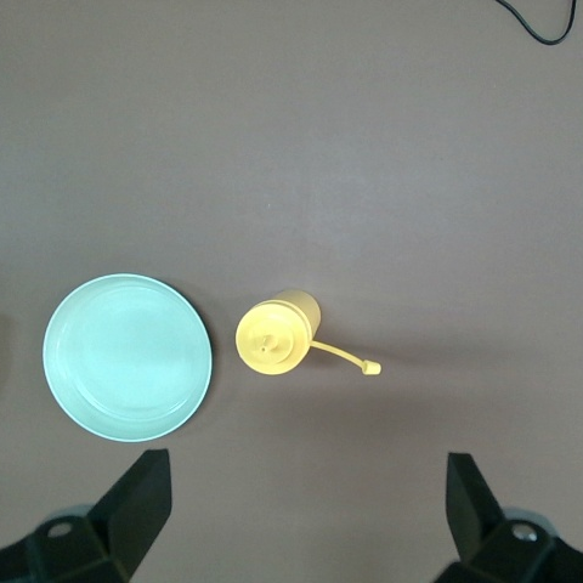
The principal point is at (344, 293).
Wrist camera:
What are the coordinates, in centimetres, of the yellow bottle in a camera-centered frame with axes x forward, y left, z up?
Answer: (39.2, 5.7, -3.3)
